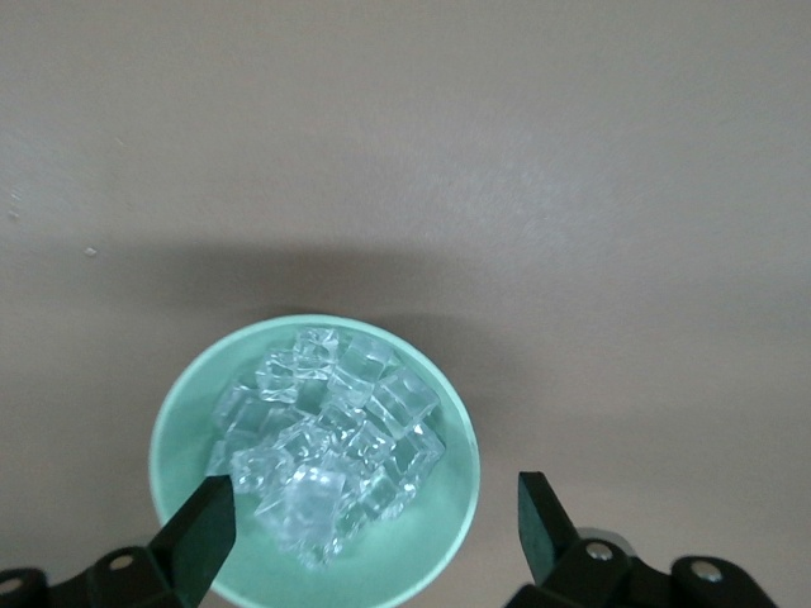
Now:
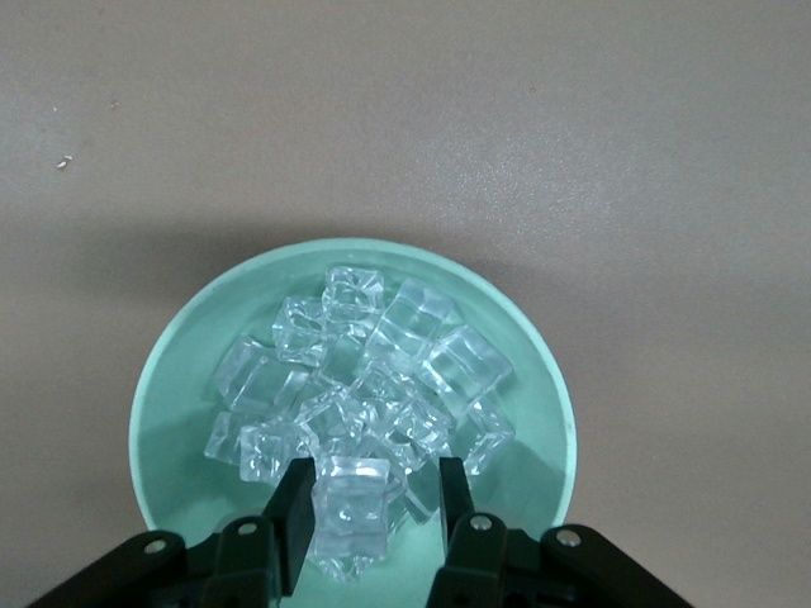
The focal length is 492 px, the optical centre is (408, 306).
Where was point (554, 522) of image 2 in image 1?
[466, 513]
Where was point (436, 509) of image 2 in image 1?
[386, 509]
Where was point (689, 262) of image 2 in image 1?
[581, 310]
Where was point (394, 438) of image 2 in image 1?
[350, 456]
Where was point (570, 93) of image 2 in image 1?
[480, 185]
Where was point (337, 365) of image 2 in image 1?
[307, 401]
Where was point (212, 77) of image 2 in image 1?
[207, 182]
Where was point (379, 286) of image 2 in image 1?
[335, 341]
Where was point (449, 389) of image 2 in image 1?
[391, 417]
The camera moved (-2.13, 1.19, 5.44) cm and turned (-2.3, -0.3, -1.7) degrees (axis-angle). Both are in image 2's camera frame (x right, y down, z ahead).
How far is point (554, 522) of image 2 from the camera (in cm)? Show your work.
Same point in image 1: (466, 513)
Lens distortion: small
Without the rotation = (466, 513) rotated by (2.3, 0.3, 1.7) degrees = (462, 492)
Disparity in x = 462 − 554 = -92 px
Pixels from centre = 462 − 408 = 54 px
Depth = (focal length × move right − pixels from centre × move ahead) ÷ disparity = (492 × (-2.13) − 54 × 5.44) ÷ (-92) = (-1047.96 − 293.76) ÷ (-92) = -1341.72 ÷ (-92) = 14.6 cm
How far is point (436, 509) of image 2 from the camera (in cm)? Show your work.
Same point in image 1: (386, 509)
Lens distortion: small
Without the rotation = (386, 509) rotated by (2.3, 0.3, 1.7) degrees = (383, 486)
Disparity in x = 383 − 436 = -53 px
Pixels from centre = 383 − 408 = -25 px
Depth = (focal length × move right − pixels from centre × move ahead) ÷ disparity = (492 × (-2.13) − (-25) × 5.44) ÷ (-53) = (-1047.96 − (-136)) ÷ (-53) = -911.96 ÷ (-53) = 17.2 cm
